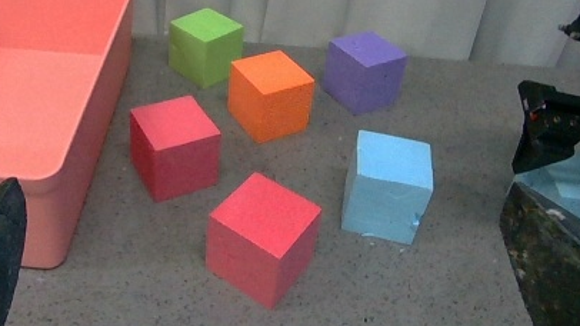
> Measure how far the block at pixel x=262, y=230 is from the gripper's fingertips. [m] Format: JSON
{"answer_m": 0.301}
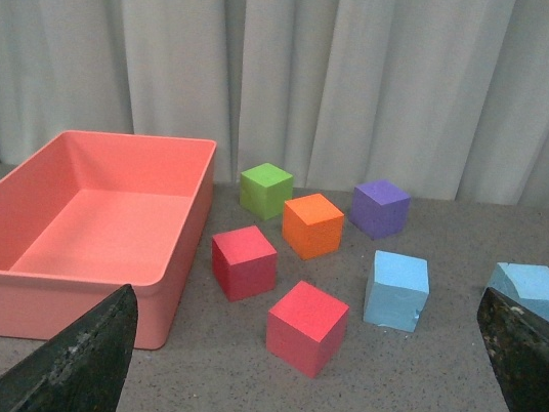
> Measure how far the block at pixel x=306, y=322 is from the gripper's fingertips. [m] Format: JSON
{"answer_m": 0.302}
